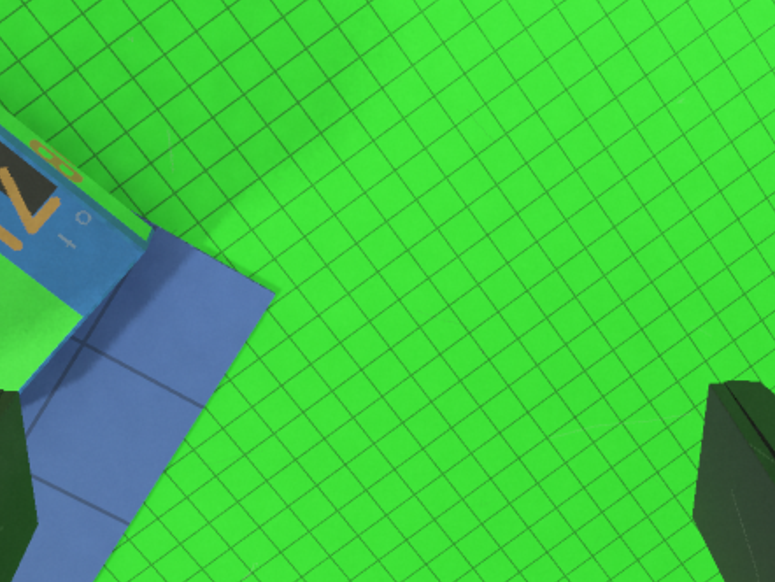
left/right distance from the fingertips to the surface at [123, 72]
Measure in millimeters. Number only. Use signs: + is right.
-56
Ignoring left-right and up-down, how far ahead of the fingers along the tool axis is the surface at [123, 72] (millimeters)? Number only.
132
